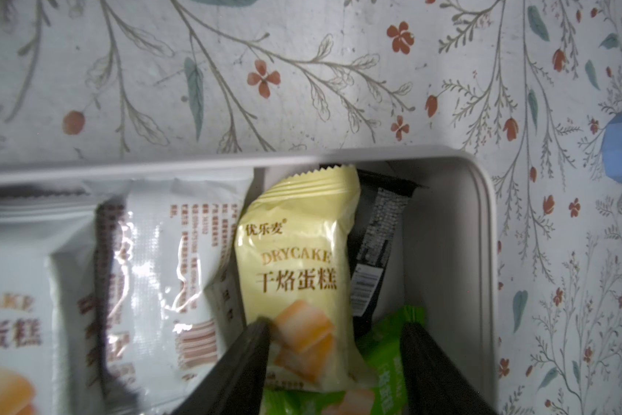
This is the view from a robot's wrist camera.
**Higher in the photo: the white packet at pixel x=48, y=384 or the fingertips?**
the fingertips

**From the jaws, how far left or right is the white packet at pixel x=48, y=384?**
left 8.2 cm

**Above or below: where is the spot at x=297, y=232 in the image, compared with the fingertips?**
above

